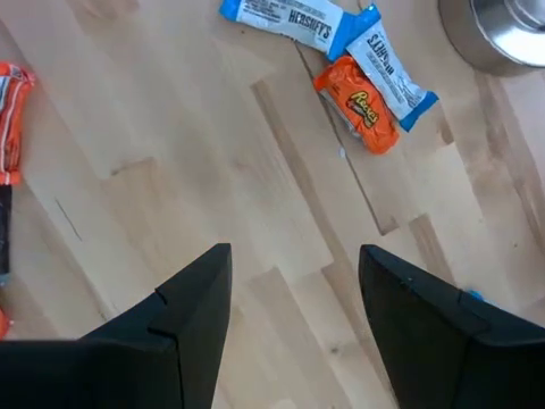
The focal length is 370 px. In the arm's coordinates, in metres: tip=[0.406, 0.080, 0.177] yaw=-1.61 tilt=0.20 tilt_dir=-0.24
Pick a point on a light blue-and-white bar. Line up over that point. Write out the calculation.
Light blue-and-white bar: pixel (282, 19)
Going straight down, the gripper lands at: (275, 188)
Gap right in the image ~ 0.003 m
Gap up in the image ~ 0.118 m
Image right, in the arm's axes = (cos(yaw), sin(yaw)) = (cos(-1.61), sin(-1.61)) = (-0.039, -0.999)
Image up, in the arm's axes = (-sin(yaw), cos(yaw)) = (0.999, -0.039)
Move = gap right * image right + gap up * image up = 0.003 * (-0.039, -0.999) + 0.118 * (0.999, -0.039) = (0.118, -0.008) m
Goal = tip + move = (0.406, 0.080) + (0.118, -0.008) = (0.524, 0.072) m
Length of the move = sqrt(0.118**2 + (-0.008)**2) = 0.118 m
Lined up before the move (within 0.02 m)? 0.118 >= 0.02, so no
